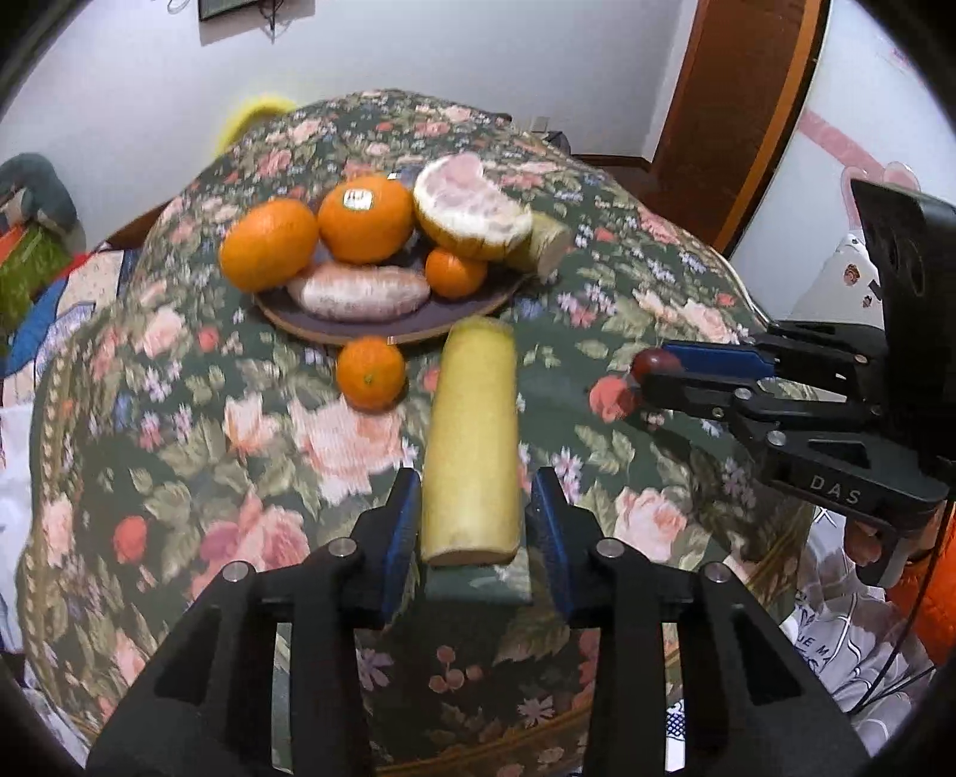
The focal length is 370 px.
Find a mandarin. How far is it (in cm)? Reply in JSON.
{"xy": [371, 372], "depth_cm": 15.9}
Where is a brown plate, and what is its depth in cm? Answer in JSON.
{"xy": [383, 326], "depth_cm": 19.9}
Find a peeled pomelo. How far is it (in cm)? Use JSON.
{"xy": [472, 207], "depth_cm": 18.4}
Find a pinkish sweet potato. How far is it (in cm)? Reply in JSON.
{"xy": [359, 293], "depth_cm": 18.8}
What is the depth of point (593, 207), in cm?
31.2
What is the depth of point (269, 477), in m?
0.143
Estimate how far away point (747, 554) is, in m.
0.125
